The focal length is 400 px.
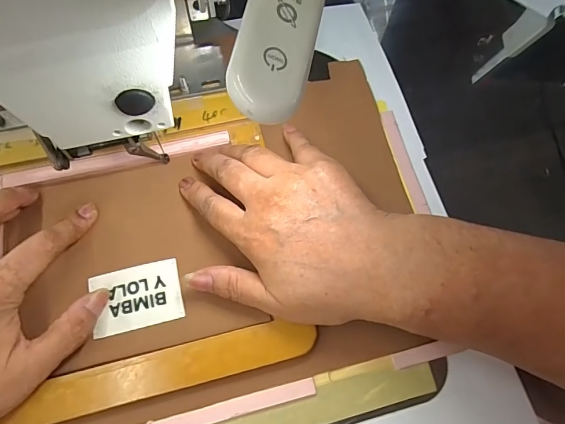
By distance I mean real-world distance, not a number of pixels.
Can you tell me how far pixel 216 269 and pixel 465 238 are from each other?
14.7cm

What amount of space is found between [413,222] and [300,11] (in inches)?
4.92

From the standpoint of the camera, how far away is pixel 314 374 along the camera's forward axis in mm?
253

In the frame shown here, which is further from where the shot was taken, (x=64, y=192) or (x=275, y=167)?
(x=64, y=192)

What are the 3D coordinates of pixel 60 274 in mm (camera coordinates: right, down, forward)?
(-150, 42, 270)

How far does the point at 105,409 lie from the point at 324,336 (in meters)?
0.139

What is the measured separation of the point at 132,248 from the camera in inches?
11.15

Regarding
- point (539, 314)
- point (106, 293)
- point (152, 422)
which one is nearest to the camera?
point (539, 314)

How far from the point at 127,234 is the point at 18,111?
11.9 centimetres

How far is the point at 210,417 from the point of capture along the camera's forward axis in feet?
0.790

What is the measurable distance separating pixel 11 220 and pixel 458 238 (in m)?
0.296

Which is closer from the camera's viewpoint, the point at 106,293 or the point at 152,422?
the point at 152,422

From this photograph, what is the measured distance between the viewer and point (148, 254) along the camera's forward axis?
282mm

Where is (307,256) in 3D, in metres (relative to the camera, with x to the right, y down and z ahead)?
(0.014, 0.026, 0.228)

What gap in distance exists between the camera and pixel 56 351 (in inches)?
9.14

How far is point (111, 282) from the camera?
0.269 m

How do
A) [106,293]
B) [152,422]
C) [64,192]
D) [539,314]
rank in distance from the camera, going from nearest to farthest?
[539,314], [152,422], [106,293], [64,192]

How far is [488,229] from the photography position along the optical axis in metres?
0.221

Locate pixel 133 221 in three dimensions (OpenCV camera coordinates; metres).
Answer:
(-0.108, 0.007, 0.289)

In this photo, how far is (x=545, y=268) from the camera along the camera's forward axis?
0.199 m

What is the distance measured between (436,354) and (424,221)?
98 mm

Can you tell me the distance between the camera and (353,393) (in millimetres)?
247

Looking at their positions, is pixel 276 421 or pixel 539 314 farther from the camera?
pixel 276 421
